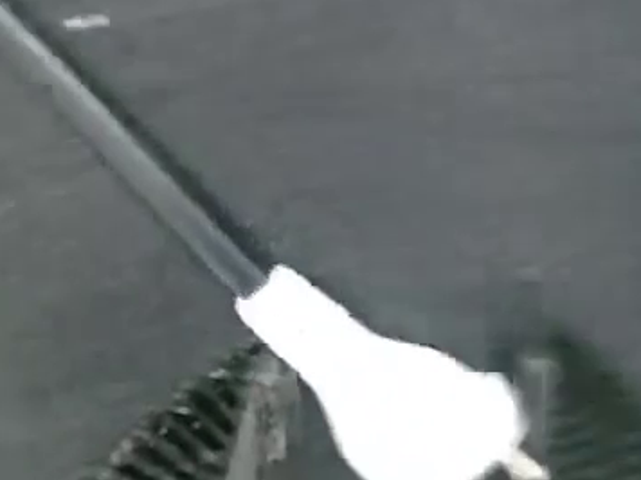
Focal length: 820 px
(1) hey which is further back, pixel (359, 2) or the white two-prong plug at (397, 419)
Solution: the white two-prong plug at (397, 419)
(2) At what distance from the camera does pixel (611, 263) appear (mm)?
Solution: 105 mm
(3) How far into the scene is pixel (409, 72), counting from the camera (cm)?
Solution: 9.4 cm
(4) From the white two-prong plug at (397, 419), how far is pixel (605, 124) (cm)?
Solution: 4.7 cm
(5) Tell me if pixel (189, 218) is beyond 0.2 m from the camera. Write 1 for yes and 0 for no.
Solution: 0
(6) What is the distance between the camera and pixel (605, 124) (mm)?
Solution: 97 mm
